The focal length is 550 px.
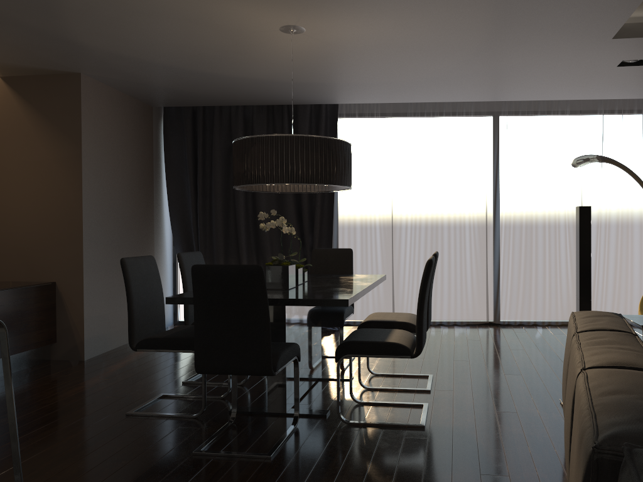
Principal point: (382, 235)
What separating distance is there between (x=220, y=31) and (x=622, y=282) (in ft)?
16.6

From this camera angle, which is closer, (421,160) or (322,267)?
(322,267)

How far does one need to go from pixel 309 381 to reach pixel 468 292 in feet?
9.84

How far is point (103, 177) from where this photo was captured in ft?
16.8

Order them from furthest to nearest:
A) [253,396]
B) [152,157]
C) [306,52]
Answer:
[152,157]
[306,52]
[253,396]

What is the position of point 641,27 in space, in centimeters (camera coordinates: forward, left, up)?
(397, -186, 149)

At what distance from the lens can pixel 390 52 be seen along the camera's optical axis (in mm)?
4271

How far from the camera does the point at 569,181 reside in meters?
6.37

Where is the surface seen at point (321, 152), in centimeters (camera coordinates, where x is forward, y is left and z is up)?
(346, 38, 52)

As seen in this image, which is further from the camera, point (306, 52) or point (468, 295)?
point (468, 295)

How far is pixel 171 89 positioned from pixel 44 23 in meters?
1.73

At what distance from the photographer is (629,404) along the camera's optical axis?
141 cm

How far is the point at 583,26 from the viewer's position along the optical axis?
3.73 meters

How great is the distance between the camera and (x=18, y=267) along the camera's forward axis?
4884 millimetres

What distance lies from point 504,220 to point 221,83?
3431 mm

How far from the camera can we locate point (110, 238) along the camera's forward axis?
17.2 feet

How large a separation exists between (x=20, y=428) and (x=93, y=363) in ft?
5.30

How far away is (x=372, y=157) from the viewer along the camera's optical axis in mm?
6416

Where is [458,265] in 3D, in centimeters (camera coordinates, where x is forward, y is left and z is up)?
(645, -88, -35)

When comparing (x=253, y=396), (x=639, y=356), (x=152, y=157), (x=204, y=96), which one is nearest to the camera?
(x=639, y=356)

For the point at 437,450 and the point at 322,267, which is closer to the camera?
the point at 437,450

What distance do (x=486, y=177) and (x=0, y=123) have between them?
4848 millimetres

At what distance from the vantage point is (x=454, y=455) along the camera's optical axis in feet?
9.04
